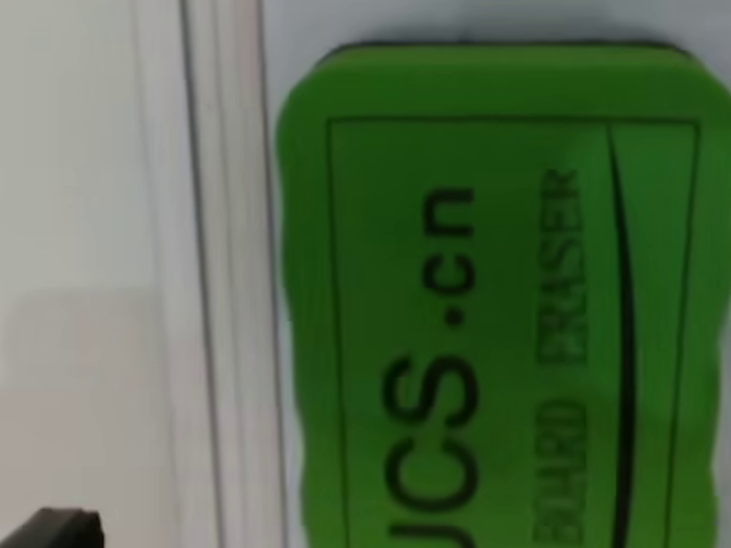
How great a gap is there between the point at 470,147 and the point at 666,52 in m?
0.03

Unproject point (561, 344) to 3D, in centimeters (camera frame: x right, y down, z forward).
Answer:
(2.7, 1.0, 15.5)

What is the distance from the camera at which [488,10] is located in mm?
162

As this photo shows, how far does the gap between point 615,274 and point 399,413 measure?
37 millimetres

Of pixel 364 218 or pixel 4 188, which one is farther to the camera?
pixel 4 188

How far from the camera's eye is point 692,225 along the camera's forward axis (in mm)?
147

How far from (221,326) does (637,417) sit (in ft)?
0.23

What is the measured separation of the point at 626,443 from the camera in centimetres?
15.9

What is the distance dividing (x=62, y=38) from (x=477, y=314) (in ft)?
0.25

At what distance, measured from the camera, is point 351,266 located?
0.16m

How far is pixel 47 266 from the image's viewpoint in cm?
19.1

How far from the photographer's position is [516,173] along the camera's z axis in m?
0.15

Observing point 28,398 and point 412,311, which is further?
point 28,398

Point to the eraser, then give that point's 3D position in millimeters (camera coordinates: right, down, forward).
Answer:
[512, 368], at (21, 13, 157)

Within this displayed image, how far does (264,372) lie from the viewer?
19.1cm

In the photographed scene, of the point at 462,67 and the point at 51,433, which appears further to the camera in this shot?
the point at 51,433

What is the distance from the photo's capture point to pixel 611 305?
0.15 metres

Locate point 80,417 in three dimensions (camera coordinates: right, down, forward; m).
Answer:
(-0.050, 0.025, 0.201)
